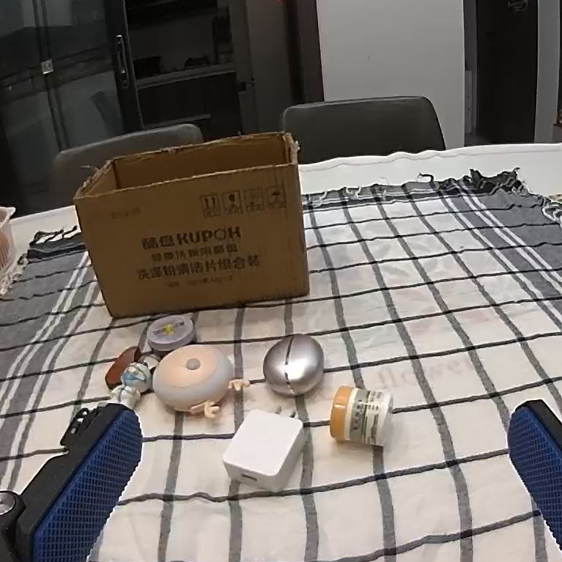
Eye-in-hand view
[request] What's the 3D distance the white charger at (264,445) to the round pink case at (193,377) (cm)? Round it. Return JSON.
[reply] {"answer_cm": 9}
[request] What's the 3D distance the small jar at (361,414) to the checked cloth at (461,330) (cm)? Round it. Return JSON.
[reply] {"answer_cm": 17}
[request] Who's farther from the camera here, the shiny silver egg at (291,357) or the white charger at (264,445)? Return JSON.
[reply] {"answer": "shiny silver egg"}
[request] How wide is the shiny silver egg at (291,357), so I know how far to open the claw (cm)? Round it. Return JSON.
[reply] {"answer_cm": 5}
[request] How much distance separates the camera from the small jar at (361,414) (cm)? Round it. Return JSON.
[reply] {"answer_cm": 30}
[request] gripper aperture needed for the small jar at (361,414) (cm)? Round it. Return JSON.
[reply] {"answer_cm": 4}
